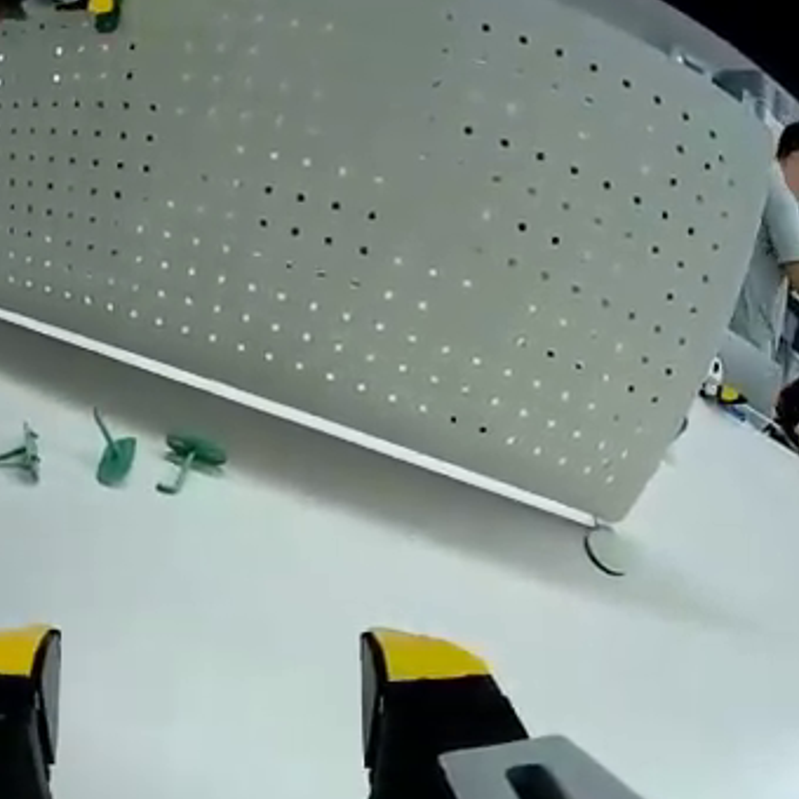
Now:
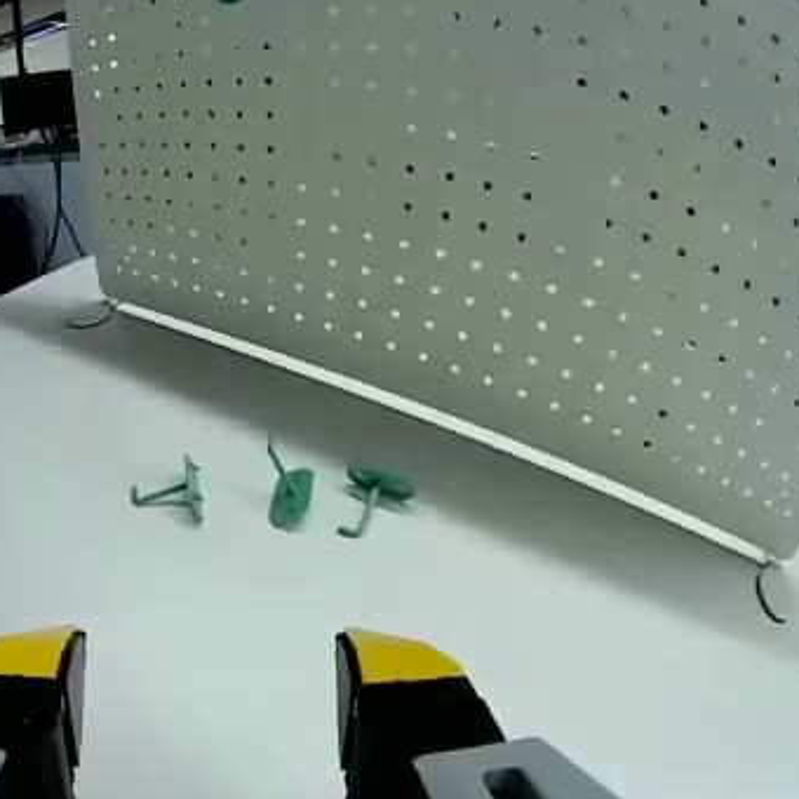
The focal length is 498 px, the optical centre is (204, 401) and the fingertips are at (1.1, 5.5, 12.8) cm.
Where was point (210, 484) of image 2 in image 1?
[46, 449]
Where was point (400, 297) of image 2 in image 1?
[251, 303]
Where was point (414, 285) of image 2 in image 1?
[265, 293]
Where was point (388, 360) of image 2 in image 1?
[237, 360]
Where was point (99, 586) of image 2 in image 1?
out of view
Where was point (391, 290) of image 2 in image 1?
[243, 297]
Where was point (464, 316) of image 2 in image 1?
[305, 318]
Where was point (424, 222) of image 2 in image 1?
[277, 237]
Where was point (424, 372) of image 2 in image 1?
[269, 370]
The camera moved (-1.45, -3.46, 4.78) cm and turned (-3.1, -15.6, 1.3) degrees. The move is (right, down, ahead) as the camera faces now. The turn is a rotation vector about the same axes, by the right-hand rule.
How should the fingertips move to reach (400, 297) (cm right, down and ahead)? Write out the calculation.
Same point in image 1: (251, 303)
Lens distortion: too large to triangulate
Depth ≈ 31.9 cm
Right of the camera ≈ 13.5 cm
Down from the camera ≈ -7.2 cm
From the fingertips = (right, down, depth) − fingertips = (13.5, -7.2, 31.9) − (1.1, 5.5, 12.8) = (12.4, -12.7, 19.1) cm
If I closed now, would that point be between the fingertips? no
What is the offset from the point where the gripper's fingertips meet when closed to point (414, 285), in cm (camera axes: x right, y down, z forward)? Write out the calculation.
Same point in image 1: (265, 293)
Lens distortion: too large to triangulate
Depth ≈ 30.9 cm
Right of the camera ≈ 14.2 cm
Down from the camera ≈ -7.9 cm
From the fingertips = (right, down, depth) − fingertips = (14.2, -7.9, 30.9) − (1.1, 5.5, 12.8) = (13.1, -13.4, 18.1) cm
If I closed now, would that point be between the fingertips? no
